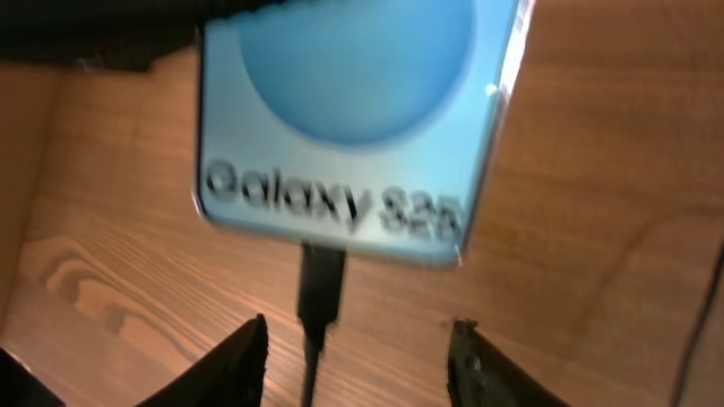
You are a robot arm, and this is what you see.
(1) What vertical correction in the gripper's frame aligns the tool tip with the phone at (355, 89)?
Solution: The gripper should go 2.4 in up.
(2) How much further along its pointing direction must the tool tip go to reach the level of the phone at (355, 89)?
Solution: Still 0.6 in.
